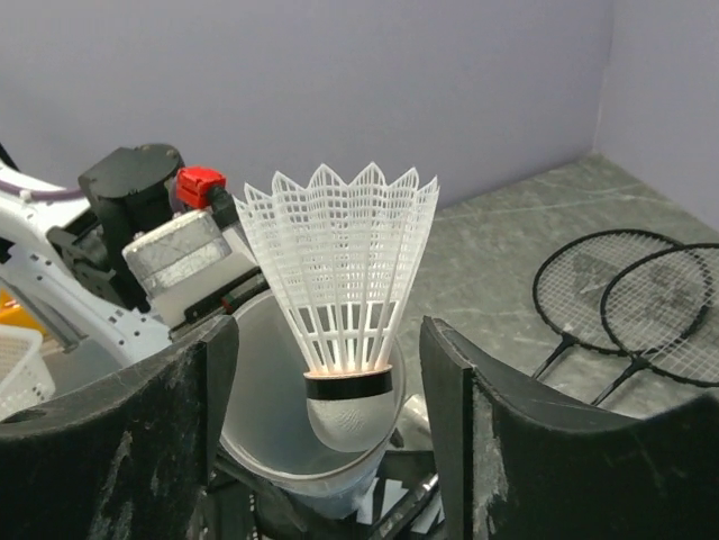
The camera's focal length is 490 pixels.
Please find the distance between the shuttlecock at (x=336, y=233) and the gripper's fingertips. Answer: 2.9 cm
